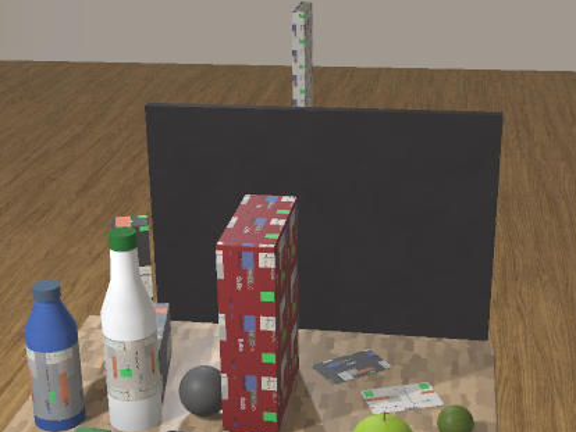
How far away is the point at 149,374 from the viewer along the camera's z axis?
1.144 meters

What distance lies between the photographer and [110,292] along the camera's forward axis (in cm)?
111.7

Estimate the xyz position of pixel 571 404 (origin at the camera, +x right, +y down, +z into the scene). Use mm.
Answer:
(653, 437, 2415)

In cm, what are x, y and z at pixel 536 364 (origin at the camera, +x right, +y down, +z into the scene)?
(61.5, 37.0, 259.3)

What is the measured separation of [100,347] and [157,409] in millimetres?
207

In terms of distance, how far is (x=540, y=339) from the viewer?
2716 millimetres

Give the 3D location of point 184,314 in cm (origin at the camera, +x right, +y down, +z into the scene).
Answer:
(-18.3, 17.4, 182.3)

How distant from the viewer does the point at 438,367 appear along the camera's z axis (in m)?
1.293

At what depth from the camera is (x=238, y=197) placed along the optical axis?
5.669 ft

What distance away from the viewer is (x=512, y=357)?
103.42 inches

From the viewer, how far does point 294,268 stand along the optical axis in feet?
3.978

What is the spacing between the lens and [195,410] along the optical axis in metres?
1.166

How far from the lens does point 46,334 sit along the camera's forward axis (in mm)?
1120
